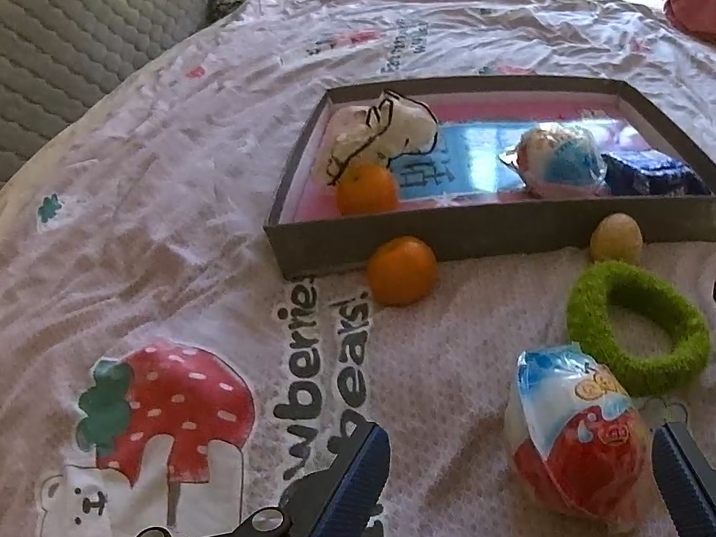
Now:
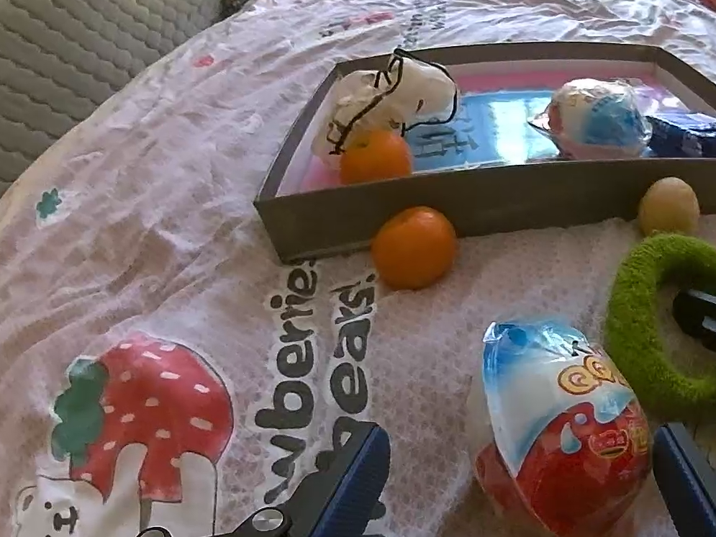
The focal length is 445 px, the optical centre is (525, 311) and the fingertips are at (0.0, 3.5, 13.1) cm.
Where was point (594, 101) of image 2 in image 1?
[556, 146]
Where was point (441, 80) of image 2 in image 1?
[425, 119]
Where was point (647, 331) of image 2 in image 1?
[597, 345]
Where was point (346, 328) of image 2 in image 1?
[348, 338]
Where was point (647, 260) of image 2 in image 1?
[596, 286]
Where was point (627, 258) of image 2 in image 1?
[579, 283]
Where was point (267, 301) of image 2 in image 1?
[274, 313]
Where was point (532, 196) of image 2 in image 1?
[500, 229]
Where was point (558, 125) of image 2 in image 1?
[525, 164]
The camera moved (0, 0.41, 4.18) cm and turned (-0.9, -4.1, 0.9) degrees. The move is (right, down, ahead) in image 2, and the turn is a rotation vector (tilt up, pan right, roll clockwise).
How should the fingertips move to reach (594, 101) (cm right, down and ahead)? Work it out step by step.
Same point in image 1: (556, 146)
Lens distortion: too large to triangulate
Estimated depth ≈ 21.2 cm
Right of the camera ≈ 3.6 cm
Down from the camera ≈ -11.0 cm
From the fingertips = (right, down, depth) - fingertips = (3.6, -11.0, 21.2) - (0.0, 3.5, 13.1) = (3.6, -14.5, 8.1) cm
If I closed now, would that point be between the fingertips? no
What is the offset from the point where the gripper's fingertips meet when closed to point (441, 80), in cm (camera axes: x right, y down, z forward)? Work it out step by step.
Same point in image 1: (425, 119)
Lens distortion: too large to triangulate
Estimated depth ≈ 23.1 cm
Right of the camera ≈ -4.9 cm
Down from the camera ≈ -13.4 cm
From the fingertips = (right, down, depth) - fingertips = (-4.9, -13.4, 23.1) - (0.0, 3.5, 13.1) = (-4.9, -16.9, 10.0) cm
If I closed now, would that point be between the fingertips? no
